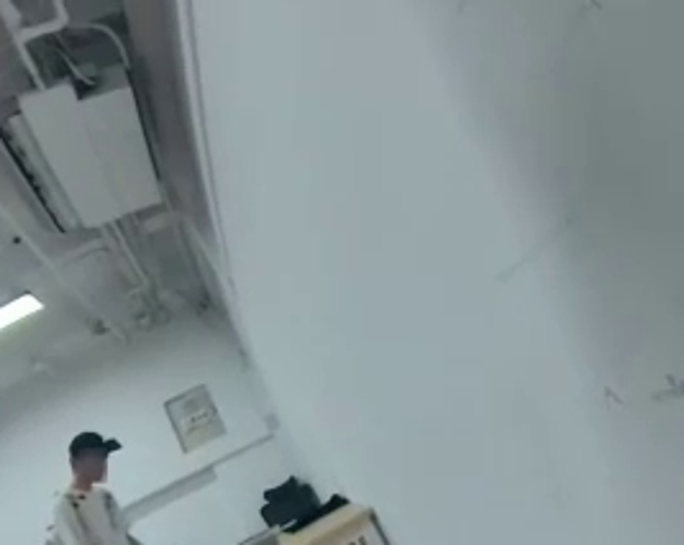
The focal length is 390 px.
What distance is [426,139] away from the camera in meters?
0.343

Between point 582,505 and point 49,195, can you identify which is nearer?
point 582,505

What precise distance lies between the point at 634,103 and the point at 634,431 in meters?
0.210

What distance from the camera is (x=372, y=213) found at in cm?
48.4

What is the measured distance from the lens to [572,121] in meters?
0.210

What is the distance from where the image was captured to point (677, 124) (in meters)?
0.152

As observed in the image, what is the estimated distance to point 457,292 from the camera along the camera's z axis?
376 millimetres

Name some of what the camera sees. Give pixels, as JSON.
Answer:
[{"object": "person", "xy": [90, 507]}]

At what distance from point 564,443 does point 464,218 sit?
21.7 cm

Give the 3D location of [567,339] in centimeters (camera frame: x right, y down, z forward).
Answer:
(16.7, 4.2, 25.9)

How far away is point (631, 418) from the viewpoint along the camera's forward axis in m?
0.214

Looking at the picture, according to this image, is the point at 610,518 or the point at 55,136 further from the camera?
the point at 55,136

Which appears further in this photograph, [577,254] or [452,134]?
[452,134]

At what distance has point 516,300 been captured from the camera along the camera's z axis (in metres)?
0.301

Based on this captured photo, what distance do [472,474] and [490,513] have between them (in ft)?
0.211

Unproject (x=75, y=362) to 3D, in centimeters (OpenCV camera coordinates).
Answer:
(-234.1, 65.3, 300.1)

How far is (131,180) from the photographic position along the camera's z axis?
6.872ft

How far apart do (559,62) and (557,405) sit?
0.252 metres
